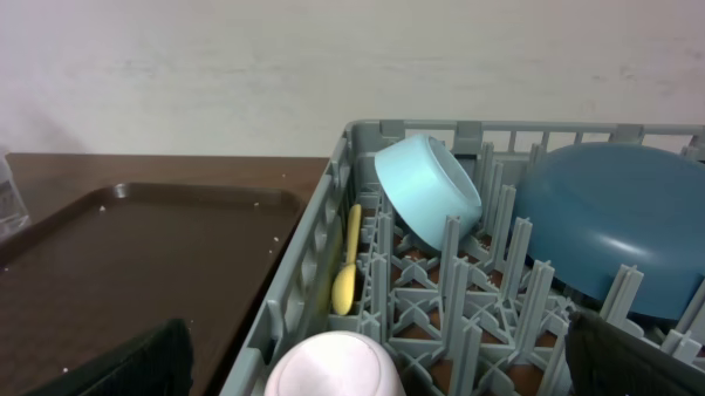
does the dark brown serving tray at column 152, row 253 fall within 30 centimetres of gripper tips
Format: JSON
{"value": false}
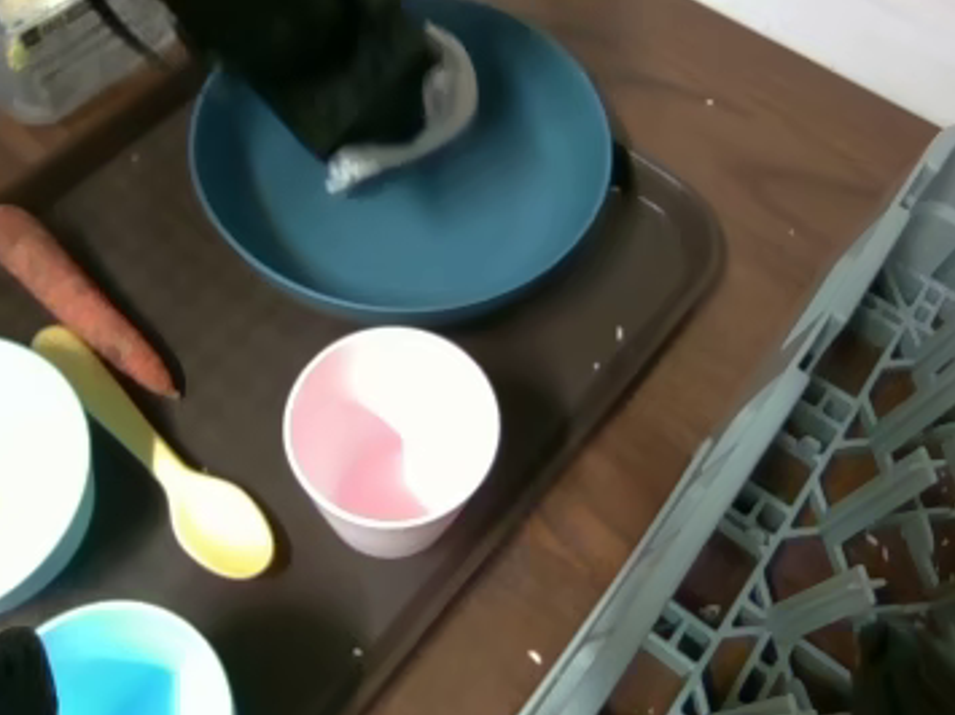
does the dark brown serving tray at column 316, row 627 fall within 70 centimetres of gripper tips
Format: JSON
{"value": true}
